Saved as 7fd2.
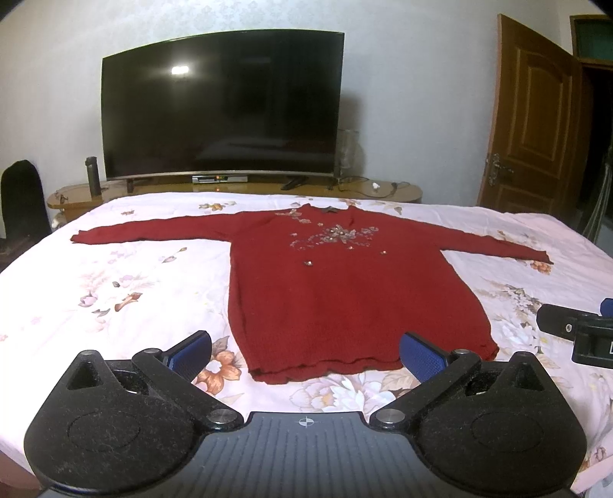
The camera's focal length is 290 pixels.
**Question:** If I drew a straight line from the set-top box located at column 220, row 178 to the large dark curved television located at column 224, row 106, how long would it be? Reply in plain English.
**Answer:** They're about 0.36 m apart.

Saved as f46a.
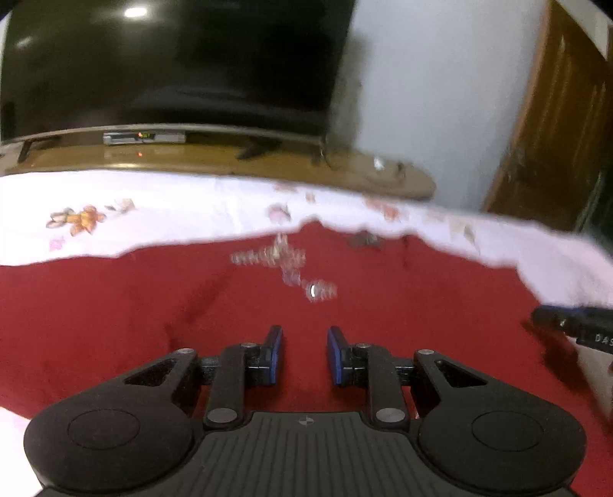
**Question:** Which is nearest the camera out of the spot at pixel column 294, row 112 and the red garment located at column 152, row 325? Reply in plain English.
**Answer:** The red garment located at column 152, row 325, by the look of it.

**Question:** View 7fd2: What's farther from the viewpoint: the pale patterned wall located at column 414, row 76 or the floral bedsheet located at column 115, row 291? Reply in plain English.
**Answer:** That's the pale patterned wall.

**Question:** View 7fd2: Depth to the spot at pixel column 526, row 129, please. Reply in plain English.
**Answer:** Roughly 1.26 m from the viewpoint.

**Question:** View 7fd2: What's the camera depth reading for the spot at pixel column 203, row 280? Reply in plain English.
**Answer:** Looks like 0.45 m.

